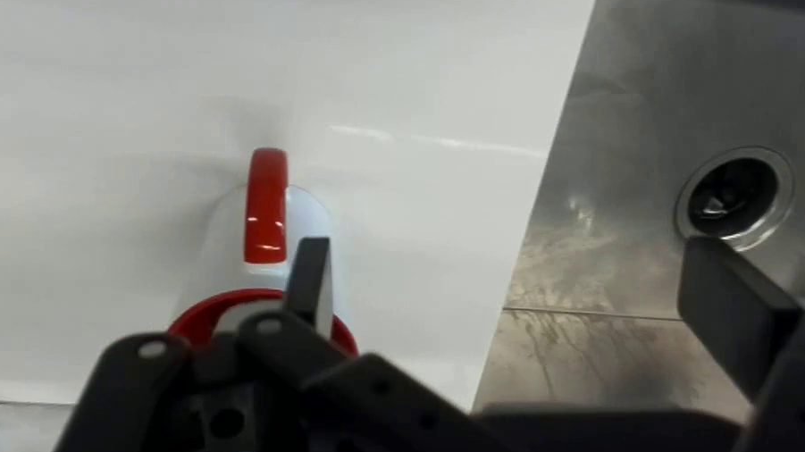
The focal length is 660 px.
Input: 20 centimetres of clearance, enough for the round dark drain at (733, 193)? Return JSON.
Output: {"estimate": true}
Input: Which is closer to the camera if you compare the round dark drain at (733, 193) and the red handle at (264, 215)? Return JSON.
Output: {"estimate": "red handle"}
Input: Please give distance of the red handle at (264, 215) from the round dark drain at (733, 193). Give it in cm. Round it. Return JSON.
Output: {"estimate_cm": 52}
